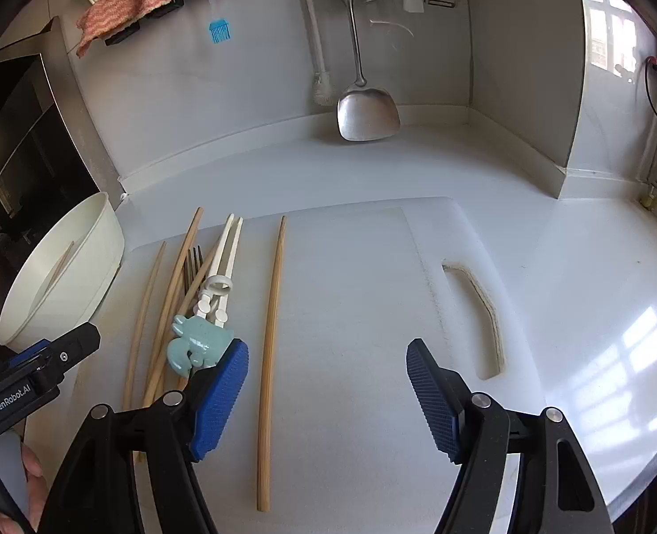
**Where along the depth axis is the point at (316,451), counting from the camera?**
It's roughly 0.123 m from the lens.

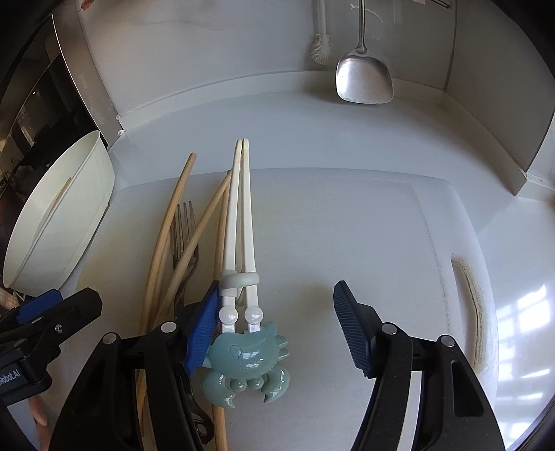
**Where along the depth axis is the point at (108,306), counting from the camera?**
It's roughly 0.133 m from the lens.

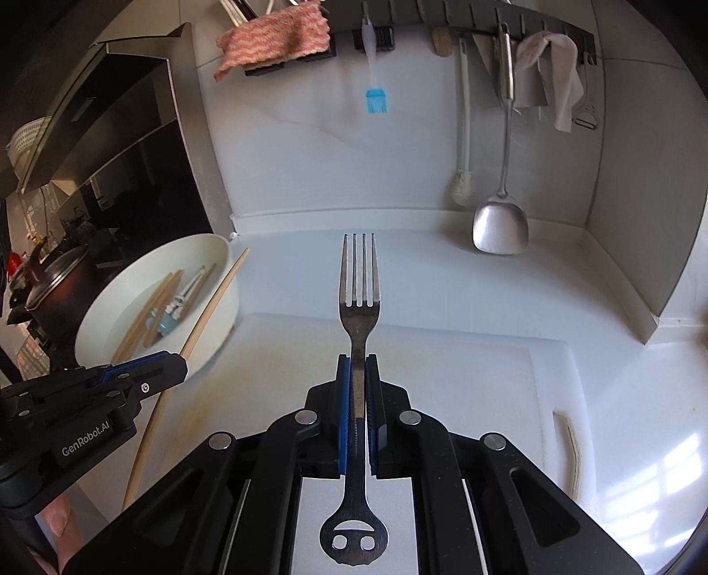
**Where along the depth axis is the point at (332,252), counting from the camera?**
It's roughly 0.437 m from the lens.

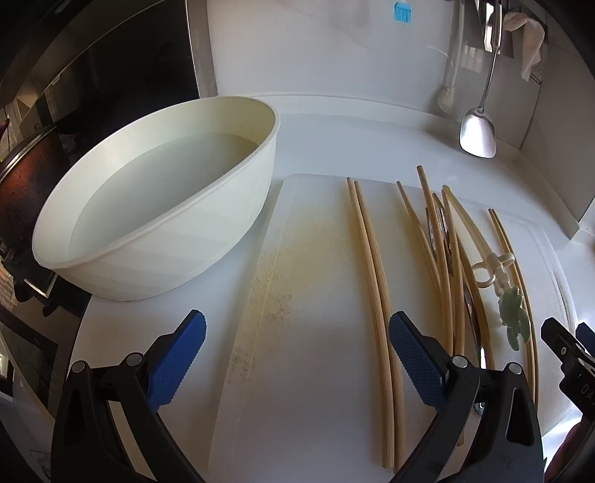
**Where along the depth axis is the point at (275,428), counting from the camera?**
It's roughly 0.096 m from the lens.

